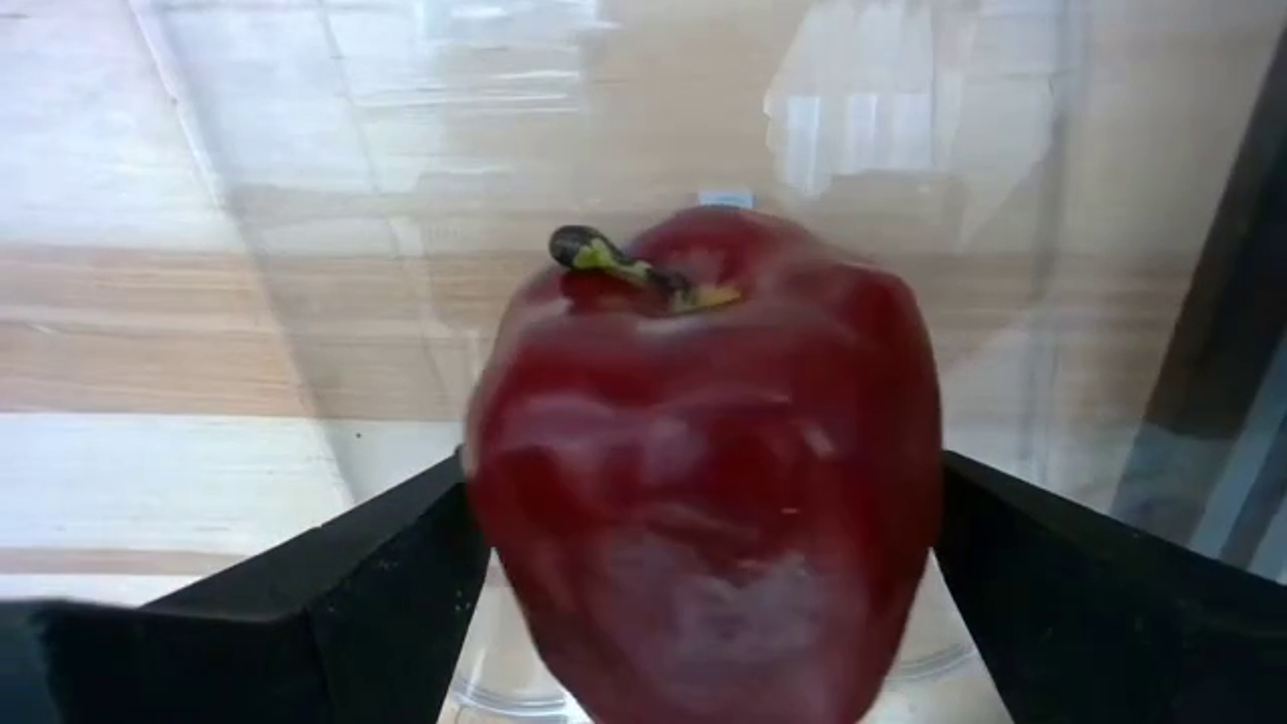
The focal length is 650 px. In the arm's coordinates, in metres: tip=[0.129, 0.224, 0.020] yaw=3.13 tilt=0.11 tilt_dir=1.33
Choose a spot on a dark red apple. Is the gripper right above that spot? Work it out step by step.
Dark red apple: at (704, 453)
Spot straight below the gripper: (712, 477)
Error right in the image ≈ -0.003 m
Error up in the image ≈ 0.023 m
Image right, in the arm's axes = (cos(yaw), sin(yaw)) = (cos(3.13), sin(3.13)) = (-1.000, 0.012)
Image up, in the arm's axes = (-sin(yaw), cos(yaw)) = (-0.012, -1.000)
Move = error right × image right + error up × image up = -0.003 × (-1.000, 0.012) + 0.023 × (-0.012, -1.000) = (0.003, -0.023) m
Target = tip + move = (0.129, 0.224) + (0.003, -0.023) = (0.132, 0.201) m
Length of the move = √(0.003² + (-0.023)²) = 0.023 m
Lined up (within 0.02 m)? 0.023 ≥ 0.02, so no
